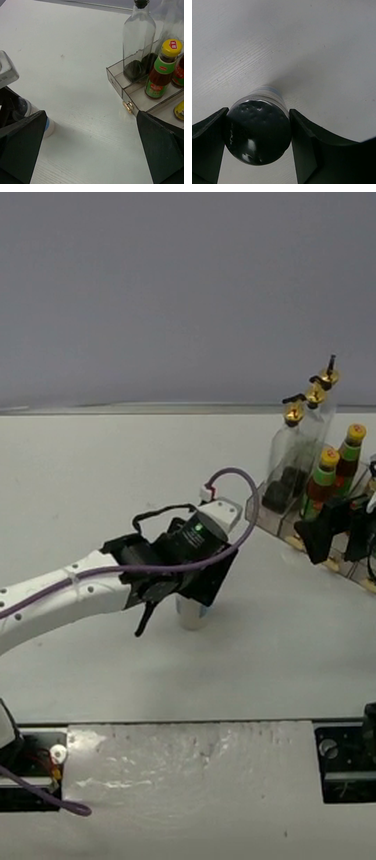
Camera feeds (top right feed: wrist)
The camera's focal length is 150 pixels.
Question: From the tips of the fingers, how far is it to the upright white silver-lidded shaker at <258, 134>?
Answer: About 3.6 centimetres

